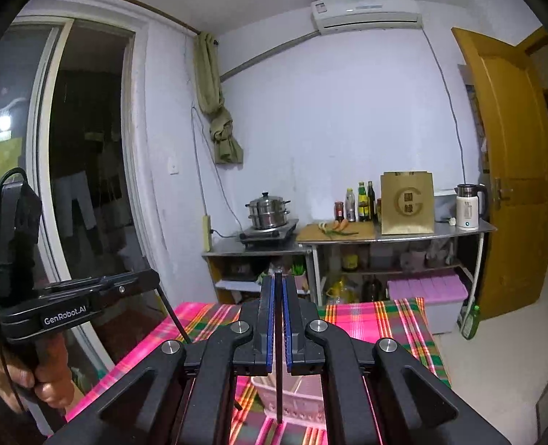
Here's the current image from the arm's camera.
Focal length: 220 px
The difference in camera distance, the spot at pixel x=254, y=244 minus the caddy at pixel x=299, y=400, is 44.2 inches.
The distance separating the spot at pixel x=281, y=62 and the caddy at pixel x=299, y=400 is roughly 74.2 inches.
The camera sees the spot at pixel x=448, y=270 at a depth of 46.8 inches.
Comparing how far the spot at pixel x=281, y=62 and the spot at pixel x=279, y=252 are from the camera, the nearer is the spot at pixel x=279, y=252.
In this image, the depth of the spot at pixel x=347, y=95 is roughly 51.8 inches.
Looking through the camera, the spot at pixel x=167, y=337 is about 21.4 inches away.
